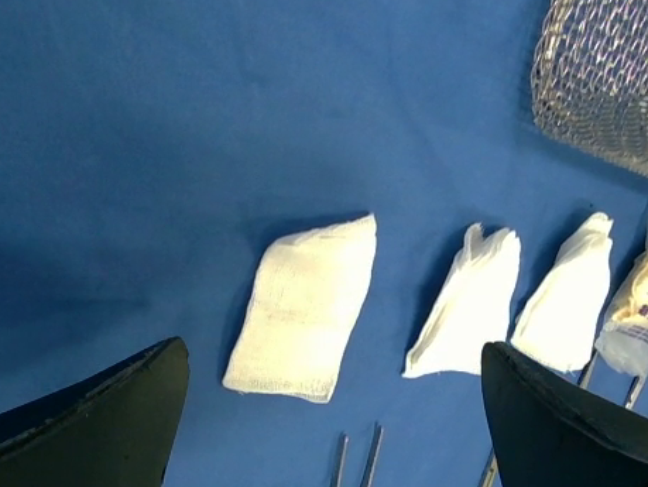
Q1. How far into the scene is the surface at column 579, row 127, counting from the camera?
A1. 21.3 cm

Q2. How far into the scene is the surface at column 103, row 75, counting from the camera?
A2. 14.3 cm

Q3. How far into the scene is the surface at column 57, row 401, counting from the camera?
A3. 9.9 cm

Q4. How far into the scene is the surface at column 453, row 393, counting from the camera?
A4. 27.4 cm

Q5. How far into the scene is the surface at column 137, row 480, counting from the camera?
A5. 11.4 cm

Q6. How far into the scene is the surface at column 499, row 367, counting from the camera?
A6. 12.9 cm

